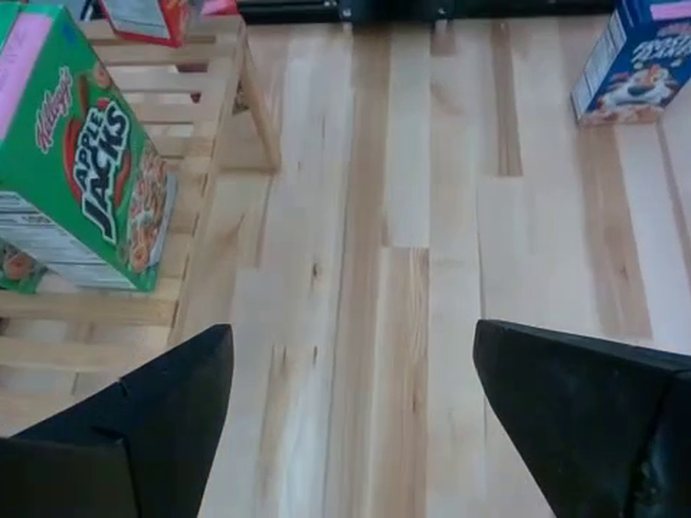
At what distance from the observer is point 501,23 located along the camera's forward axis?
21.93 inches

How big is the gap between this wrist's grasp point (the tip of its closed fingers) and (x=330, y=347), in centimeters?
30.5

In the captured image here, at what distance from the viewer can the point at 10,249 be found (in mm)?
229

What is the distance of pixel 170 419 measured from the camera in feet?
0.233

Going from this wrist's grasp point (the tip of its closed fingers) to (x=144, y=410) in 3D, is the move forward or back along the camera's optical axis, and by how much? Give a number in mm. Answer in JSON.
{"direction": "back", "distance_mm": 46}

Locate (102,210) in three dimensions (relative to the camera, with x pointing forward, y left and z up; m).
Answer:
(0.203, 0.110, 0.022)

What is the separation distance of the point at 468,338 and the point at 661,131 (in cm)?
29.2

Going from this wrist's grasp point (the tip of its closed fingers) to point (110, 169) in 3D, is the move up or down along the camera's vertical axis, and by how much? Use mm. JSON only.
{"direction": "up", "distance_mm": 62}

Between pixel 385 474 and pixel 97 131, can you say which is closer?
pixel 97 131

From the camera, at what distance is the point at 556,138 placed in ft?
1.591

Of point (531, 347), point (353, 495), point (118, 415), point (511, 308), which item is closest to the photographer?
point (118, 415)

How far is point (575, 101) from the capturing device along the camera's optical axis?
0.493 m

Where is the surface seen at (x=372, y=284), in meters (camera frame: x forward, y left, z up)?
(0.432, -0.023, -0.023)

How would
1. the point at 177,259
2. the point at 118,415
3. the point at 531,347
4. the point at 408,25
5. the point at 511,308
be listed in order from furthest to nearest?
the point at 408,25
the point at 511,308
the point at 177,259
the point at 531,347
the point at 118,415

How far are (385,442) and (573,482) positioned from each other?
0.320m

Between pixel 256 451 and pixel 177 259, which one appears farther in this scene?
pixel 256 451

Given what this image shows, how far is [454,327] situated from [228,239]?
0.754 feet

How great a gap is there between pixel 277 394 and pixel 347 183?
21.9 centimetres

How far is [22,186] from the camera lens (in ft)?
0.509

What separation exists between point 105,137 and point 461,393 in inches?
12.62

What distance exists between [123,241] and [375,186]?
0.295 meters

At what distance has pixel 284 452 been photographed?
0.375 m

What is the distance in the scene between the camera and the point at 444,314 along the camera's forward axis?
41.6 cm

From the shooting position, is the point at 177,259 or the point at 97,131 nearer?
the point at 97,131

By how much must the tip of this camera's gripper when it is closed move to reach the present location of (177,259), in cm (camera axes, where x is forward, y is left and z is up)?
(14.9, 9.7, 2.0)

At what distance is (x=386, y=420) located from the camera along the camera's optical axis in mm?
382

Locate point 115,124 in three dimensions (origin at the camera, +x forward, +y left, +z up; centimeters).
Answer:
(20.8, 10.6, 6.2)
